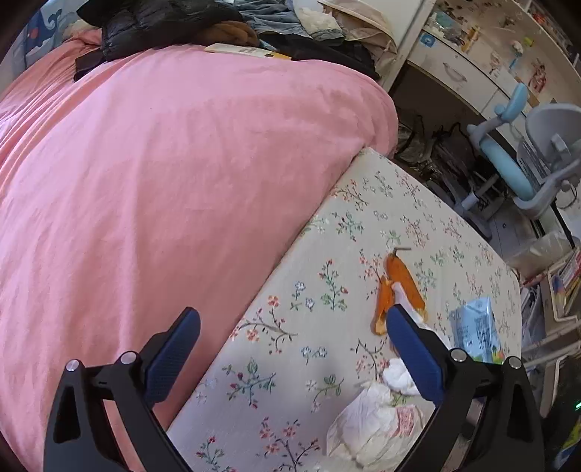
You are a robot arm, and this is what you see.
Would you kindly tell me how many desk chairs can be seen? There is one desk chair in view.
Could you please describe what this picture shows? A black gripper is held over a pale floral-patterned surface with white, orange and blue items scattered on it, next to a large pink cover with clothes piled at its far end, and a desk chair stands in the background.
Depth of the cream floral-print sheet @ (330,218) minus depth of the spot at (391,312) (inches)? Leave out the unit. 6.3
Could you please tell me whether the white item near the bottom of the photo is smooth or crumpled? It is crumpled.
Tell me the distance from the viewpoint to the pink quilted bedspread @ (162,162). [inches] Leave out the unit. 7.1
